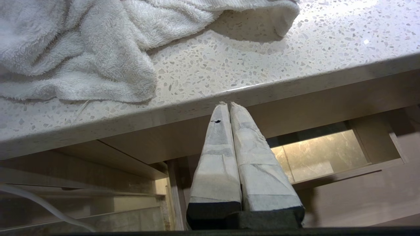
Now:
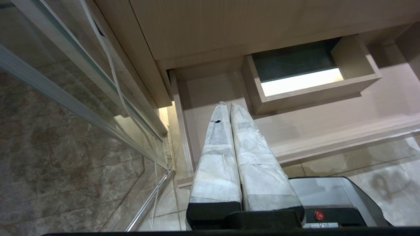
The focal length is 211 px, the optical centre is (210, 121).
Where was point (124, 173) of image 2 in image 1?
out of view
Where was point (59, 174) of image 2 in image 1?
out of view
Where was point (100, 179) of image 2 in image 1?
out of view
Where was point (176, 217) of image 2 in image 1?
out of view
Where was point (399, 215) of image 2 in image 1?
out of view
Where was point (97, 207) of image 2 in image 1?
out of view
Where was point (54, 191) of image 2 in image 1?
out of view
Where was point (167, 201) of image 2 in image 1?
out of view
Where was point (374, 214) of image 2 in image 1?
out of view
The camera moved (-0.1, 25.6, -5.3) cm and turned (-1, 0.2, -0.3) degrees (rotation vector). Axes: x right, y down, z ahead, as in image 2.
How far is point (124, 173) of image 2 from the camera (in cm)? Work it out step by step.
In image 1: out of view, so can't triangulate
Estimated depth ≈ 90.1 cm
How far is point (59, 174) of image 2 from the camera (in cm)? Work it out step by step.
In image 1: out of view, so can't triangulate
Estimated depth ≈ 90.5 cm
